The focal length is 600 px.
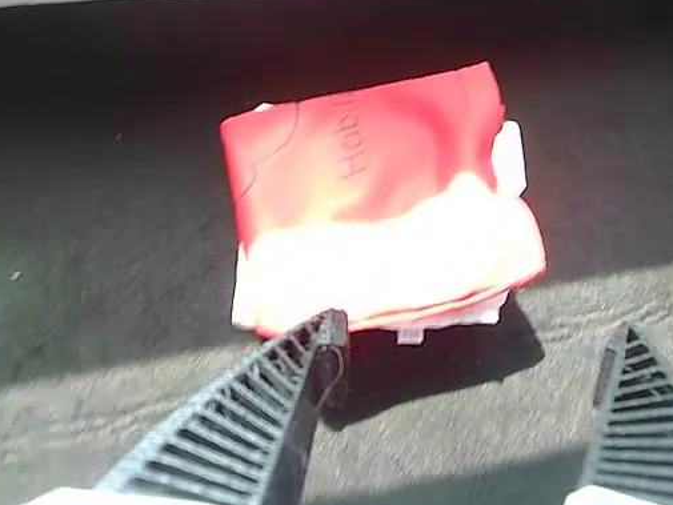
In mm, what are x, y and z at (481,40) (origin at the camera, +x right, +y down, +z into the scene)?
(115, -168, 472)

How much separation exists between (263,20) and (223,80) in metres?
0.064

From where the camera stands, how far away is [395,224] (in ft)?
1.057

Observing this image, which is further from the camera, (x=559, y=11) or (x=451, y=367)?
(x=559, y=11)

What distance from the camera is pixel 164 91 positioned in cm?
44.0

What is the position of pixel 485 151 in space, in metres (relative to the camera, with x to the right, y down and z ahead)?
(0.086, -0.058, 0.342)

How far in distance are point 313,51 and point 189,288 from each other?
0.205 metres

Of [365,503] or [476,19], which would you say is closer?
[365,503]

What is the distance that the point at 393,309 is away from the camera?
305 mm

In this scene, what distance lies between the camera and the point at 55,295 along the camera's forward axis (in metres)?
0.383

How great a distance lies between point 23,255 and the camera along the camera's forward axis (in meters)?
0.390

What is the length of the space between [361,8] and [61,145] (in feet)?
0.808

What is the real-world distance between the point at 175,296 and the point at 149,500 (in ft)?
1.026

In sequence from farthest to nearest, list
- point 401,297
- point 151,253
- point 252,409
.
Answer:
1. point 151,253
2. point 401,297
3. point 252,409

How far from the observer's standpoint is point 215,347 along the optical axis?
0.375m

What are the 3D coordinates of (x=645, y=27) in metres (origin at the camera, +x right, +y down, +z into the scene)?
(0.255, -0.186, 0.485)

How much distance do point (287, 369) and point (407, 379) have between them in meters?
0.268

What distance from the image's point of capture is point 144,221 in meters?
0.402

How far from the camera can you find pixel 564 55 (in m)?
0.470

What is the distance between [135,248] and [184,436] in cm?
31.9

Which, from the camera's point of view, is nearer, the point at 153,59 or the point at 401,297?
the point at 401,297

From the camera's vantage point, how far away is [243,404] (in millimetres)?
105

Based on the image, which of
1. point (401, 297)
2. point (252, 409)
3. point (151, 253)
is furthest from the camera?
point (151, 253)
